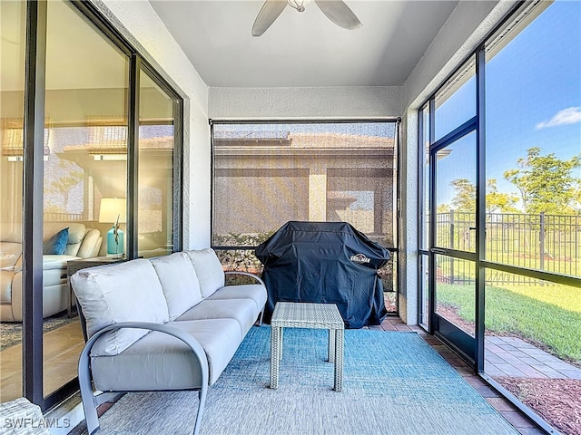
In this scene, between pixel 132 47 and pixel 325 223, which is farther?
pixel 325 223

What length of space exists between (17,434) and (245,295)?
1.92 meters

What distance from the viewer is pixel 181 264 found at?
9.23ft

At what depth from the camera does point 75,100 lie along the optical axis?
7.14 feet

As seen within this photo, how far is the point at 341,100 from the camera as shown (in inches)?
171

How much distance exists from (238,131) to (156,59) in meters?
1.68

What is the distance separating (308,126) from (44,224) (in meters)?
3.25

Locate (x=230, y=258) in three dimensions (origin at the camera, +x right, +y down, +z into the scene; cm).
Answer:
(-78, 53, 449)

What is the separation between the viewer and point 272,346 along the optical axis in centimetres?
236

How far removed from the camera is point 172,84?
344cm

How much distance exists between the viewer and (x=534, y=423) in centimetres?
194

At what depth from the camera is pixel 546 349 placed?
207 centimetres

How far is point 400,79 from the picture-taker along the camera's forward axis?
4102 millimetres

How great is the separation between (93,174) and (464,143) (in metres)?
2.94

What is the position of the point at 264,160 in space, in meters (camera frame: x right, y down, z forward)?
(-0.33, -0.73, 4.48)

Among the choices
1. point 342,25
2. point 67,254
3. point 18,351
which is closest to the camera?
point 18,351

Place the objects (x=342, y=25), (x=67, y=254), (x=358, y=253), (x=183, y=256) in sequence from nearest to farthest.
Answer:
(x=67, y=254) → (x=342, y=25) → (x=183, y=256) → (x=358, y=253)

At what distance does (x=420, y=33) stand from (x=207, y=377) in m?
3.21

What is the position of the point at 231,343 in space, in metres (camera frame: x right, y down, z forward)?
(-0.36, 0.77, 2.11)

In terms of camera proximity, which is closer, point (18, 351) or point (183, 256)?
point (18, 351)

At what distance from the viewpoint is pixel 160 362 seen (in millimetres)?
1763

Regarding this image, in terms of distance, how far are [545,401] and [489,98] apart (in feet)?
6.79

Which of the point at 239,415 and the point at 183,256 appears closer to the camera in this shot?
the point at 239,415
